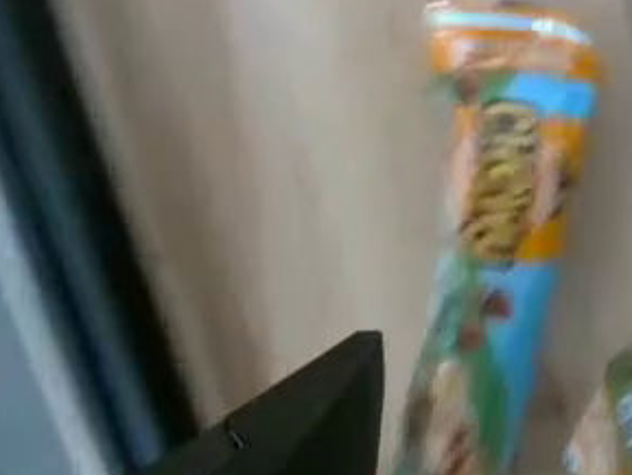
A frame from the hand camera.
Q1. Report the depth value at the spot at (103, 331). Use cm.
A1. 19.1 centimeters.

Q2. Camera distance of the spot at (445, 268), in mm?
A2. 155 millimeters.

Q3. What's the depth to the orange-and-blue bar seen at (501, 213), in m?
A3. 0.144 meters.

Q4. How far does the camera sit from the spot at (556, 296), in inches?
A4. 6.4 inches.

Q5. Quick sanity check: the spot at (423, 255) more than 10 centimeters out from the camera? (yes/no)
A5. Yes.

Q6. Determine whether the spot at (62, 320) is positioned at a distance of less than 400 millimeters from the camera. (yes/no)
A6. Yes.

